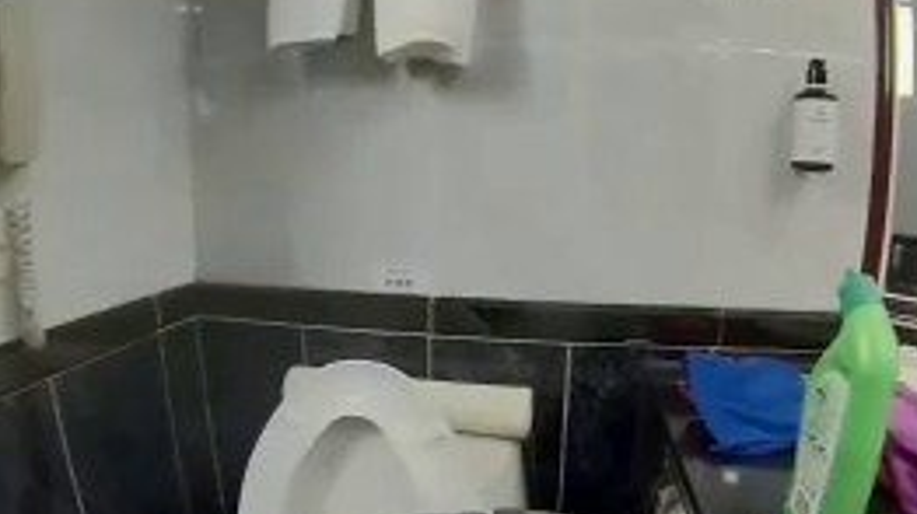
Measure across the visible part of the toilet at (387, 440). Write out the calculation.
Real size ≈ 40.6 cm
Endpoints: (248, 467), (527, 414)
Size in pixels = sqrt((527 - 248)^2 + (467 - 414)^2) = 284 px
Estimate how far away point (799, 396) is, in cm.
57.8
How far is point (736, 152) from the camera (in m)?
0.748
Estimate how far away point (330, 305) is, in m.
0.874
